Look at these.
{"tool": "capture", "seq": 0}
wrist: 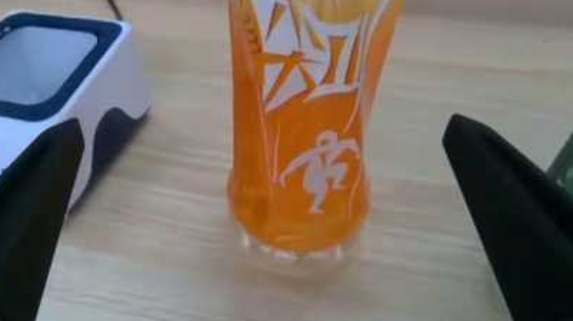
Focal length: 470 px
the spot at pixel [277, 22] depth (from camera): 14.3 cm
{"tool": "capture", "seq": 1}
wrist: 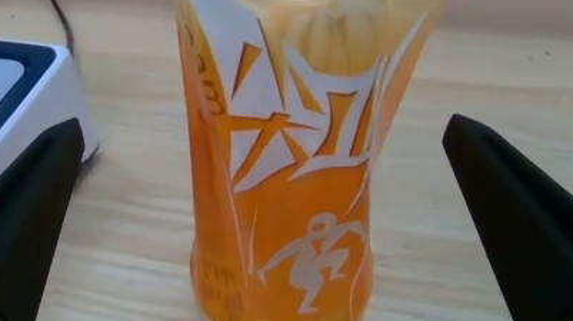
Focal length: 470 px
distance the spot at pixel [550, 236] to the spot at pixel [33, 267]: 9.5 cm
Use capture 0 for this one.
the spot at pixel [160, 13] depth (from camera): 45.2 cm
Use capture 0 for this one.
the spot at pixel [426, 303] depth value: 23.4 cm
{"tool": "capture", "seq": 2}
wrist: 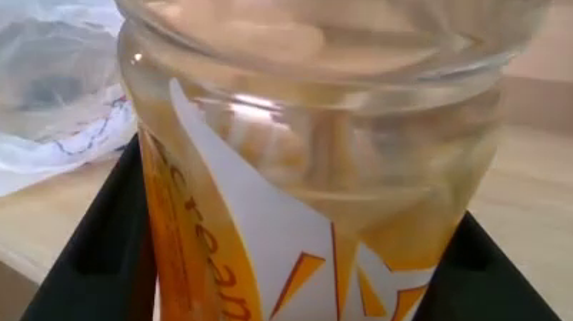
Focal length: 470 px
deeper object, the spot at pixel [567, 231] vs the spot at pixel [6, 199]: The spot at pixel [6, 199]
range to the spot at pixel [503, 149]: 46.4 cm
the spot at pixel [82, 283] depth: 7.4 cm
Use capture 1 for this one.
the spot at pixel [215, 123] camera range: 10.4 cm
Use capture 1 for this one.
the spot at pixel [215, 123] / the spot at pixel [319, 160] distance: 2.5 cm
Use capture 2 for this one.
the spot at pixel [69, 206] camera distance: 42.4 cm
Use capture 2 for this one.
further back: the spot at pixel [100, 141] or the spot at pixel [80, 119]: The spot at pixel [80, 119]
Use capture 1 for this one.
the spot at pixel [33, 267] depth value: 8.7 cm
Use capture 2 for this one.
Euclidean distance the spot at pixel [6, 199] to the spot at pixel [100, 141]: 10.7 cm
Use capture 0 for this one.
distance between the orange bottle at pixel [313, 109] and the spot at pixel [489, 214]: 7.5 cm
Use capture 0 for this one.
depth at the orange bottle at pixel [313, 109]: 16.7 cm
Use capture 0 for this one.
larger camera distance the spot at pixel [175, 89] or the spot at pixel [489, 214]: The spot at pixel [175, 89]
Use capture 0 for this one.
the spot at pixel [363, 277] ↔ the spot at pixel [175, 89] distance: 20.2 cm
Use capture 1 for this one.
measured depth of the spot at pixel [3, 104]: 19.6 cm
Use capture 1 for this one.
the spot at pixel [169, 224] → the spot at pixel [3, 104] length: 9.7 cm
